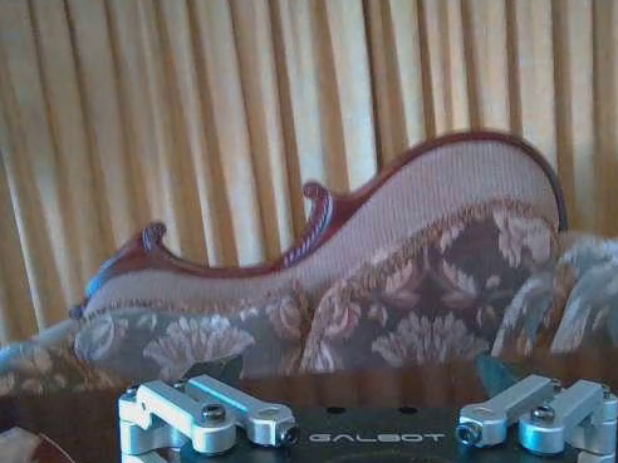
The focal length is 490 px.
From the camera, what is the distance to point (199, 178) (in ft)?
7.350

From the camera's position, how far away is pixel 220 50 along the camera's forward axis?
2151mm

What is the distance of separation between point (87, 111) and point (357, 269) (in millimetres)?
1520

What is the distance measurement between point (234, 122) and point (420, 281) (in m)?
1.213

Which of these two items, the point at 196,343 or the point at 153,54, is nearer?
the point at 196,343

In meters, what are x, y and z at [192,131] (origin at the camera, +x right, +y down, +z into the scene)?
(-0.509, -0.442, 2.208)

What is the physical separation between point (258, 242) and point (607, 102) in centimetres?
164.6

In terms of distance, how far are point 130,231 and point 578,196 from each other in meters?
2.023

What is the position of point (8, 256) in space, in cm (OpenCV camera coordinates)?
(-140.4, 11.9, 235.4)

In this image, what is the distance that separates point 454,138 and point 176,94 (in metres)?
1.247

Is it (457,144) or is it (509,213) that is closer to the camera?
(509,213)

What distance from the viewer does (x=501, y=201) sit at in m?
1.358

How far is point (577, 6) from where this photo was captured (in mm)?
2017

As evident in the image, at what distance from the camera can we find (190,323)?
4.836ft

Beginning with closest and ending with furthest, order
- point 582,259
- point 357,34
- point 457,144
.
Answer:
point 582,259 < point 457,144 < point 357,34

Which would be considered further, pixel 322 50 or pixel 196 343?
pixel 322 50

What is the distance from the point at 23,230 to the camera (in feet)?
7.641

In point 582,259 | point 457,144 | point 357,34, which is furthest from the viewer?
point 357,34

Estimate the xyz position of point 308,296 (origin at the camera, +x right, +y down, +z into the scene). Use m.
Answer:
(0.000, 0.201, 1.504)

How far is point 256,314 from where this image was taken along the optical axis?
4.804 ft

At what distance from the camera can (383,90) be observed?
2122 millimetres

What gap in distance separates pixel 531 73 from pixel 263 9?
117.7cm

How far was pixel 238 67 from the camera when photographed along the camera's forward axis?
84.78 inches
